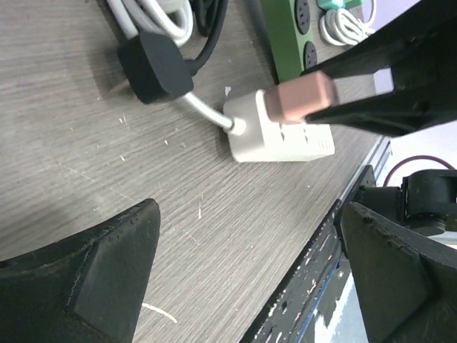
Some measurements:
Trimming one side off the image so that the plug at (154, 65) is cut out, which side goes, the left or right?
left
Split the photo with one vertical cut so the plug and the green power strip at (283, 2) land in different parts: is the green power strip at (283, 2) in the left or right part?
right
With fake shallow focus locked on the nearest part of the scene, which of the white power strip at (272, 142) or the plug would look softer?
the white power strip
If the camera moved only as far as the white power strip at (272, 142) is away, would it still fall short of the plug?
no
